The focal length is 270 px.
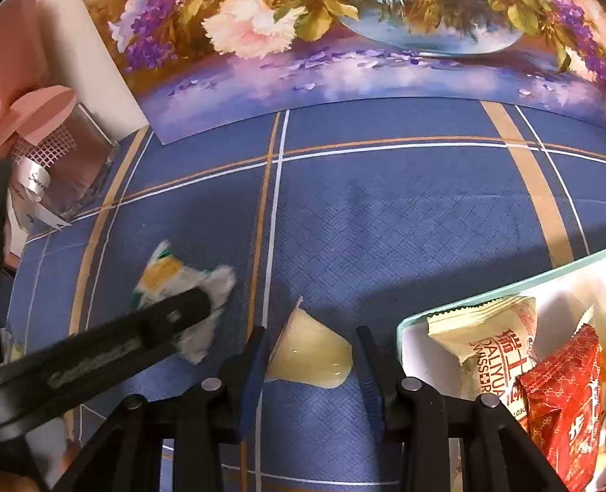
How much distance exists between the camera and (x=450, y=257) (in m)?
0.143

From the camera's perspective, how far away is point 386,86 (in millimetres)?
206

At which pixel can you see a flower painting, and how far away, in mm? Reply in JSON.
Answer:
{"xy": [346, 33], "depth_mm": 170}

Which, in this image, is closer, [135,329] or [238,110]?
[135,329]

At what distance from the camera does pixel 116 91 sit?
0.268 m

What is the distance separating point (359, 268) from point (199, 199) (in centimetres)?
14.7

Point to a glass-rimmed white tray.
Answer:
(426,355)

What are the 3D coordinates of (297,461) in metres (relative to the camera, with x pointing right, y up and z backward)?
(-0.004, -0.119, -0.114)

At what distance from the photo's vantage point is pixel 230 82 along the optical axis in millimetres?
217

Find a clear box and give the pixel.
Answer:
(63, 164)

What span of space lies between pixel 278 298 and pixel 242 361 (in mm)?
80

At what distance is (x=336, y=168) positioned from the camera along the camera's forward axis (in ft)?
0.631

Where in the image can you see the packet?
(172, 288)

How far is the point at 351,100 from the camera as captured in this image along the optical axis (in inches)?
8.80

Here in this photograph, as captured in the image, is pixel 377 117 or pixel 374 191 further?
pixel 377 117

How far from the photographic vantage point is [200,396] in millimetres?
61

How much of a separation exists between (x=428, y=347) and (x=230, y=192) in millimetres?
179

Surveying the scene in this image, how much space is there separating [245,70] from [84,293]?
279 millimetres

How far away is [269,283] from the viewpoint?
0.166 m

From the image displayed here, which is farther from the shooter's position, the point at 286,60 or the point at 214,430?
the point at 286,60

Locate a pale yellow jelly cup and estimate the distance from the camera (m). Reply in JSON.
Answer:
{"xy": [309, 350], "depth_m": 0.104}

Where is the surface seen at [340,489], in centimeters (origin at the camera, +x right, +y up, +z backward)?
(2.0, -13.3, -10.1)
